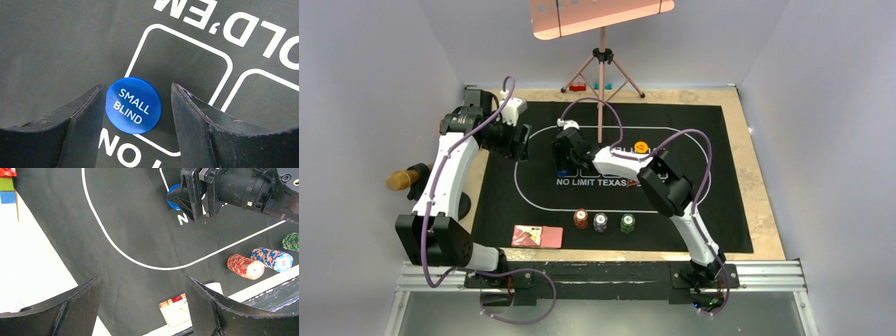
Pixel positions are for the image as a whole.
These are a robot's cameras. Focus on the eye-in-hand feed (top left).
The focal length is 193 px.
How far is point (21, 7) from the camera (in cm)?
18.2
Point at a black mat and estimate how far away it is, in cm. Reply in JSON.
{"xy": [58, 21], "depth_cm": 17.3}
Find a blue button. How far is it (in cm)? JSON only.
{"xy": [133, 105], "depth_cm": 15.8}
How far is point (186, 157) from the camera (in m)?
0.103
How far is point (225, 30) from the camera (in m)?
0.137
